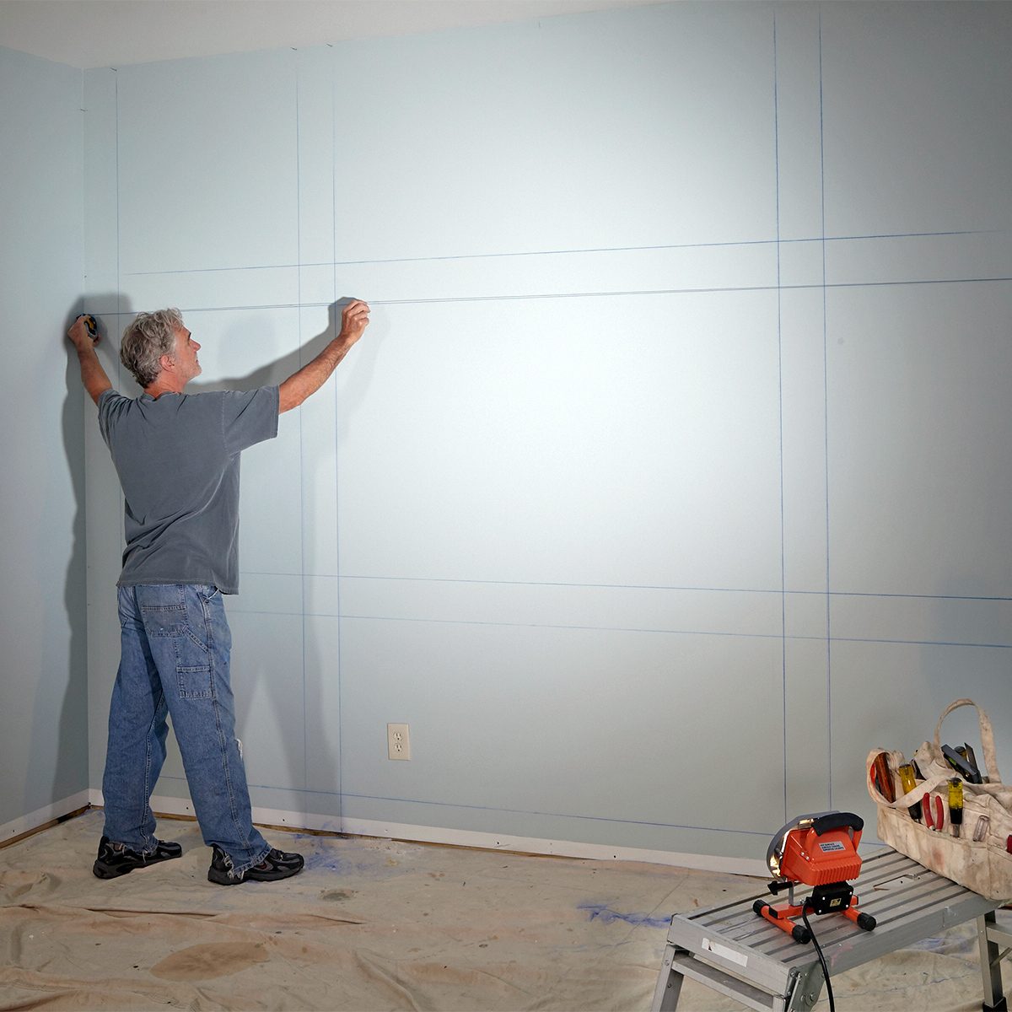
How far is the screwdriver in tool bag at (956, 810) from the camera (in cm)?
205.9
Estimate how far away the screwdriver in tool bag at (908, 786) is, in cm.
223.4
